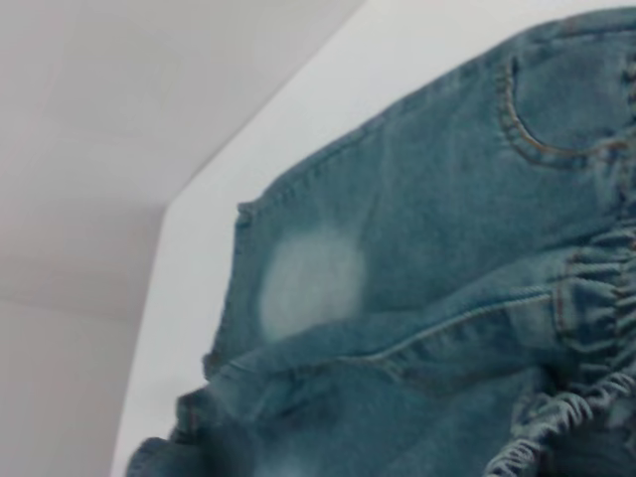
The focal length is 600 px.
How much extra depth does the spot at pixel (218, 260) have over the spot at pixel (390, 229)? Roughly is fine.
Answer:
0.30 meters.
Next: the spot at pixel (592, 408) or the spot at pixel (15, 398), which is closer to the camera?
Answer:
The spot at pixel (592, 408).
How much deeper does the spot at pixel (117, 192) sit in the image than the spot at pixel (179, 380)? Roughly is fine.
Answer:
0.25 meters.
